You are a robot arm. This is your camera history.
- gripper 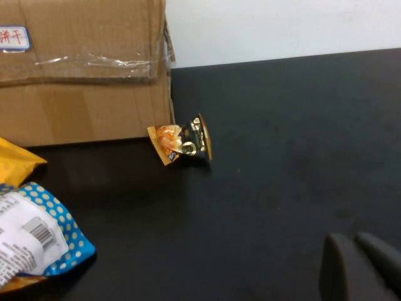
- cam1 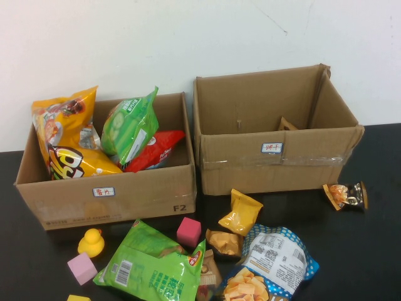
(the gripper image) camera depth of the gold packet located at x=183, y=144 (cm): 46.7
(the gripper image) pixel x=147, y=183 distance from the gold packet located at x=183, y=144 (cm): 6.6
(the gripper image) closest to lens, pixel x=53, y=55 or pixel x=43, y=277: pixel x=43, y=277
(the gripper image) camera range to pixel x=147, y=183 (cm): 44.4
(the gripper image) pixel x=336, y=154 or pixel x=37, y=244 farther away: pixel x=336, y=154
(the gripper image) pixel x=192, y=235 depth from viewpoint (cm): 38.4
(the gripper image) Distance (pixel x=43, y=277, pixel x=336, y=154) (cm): 35.3
